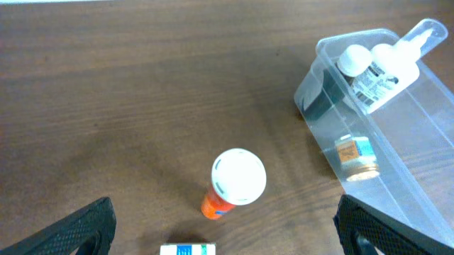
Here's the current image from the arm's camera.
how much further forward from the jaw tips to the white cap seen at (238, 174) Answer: 44 millimetres.
